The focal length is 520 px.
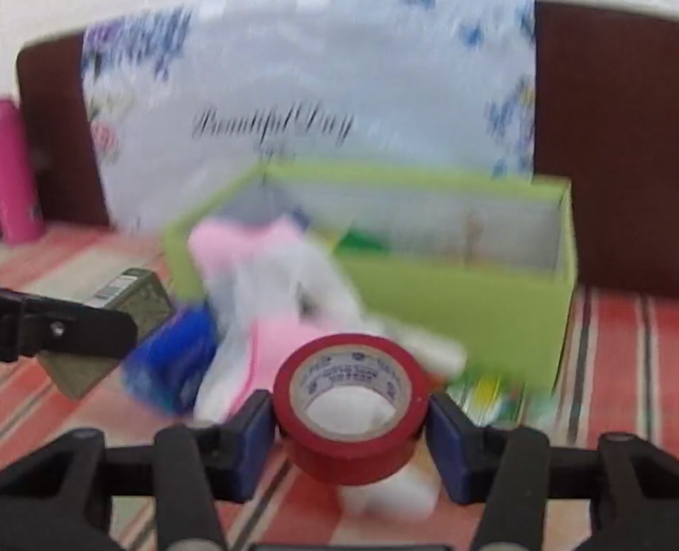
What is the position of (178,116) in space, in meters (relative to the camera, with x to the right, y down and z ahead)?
(-0.165, -0.162, 0.507)

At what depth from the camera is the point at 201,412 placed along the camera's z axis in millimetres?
287

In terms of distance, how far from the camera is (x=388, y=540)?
23.8cm

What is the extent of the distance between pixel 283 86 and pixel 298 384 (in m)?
0.376

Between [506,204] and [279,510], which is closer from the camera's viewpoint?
[279,510]

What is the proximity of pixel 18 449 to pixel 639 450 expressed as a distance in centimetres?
35.3

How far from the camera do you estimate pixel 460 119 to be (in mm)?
408

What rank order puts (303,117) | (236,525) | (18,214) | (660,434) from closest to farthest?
1. (236,525)
2. (660,434)
3. (303,117)
4. (18,214)

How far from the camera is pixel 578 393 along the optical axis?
0.312 metres

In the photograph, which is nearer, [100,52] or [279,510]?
[279,510]

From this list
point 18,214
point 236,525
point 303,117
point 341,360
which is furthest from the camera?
point 18,214

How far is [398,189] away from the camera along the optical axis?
0.443m

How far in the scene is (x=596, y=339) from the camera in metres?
0.354

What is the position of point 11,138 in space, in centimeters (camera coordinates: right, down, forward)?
(-41.8, -17.4, 56.1)

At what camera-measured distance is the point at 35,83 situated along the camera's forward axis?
57.7cm

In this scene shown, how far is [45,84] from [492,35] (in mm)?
537

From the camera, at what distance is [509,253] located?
17.02 inches

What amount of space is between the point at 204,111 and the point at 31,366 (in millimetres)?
290

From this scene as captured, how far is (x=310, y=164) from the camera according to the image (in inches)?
18.42

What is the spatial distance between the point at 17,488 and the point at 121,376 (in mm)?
312

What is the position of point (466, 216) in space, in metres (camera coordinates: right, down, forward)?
(0.106, -0.049, 0.431)

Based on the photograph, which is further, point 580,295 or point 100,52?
point 100,52

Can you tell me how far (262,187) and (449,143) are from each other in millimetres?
175
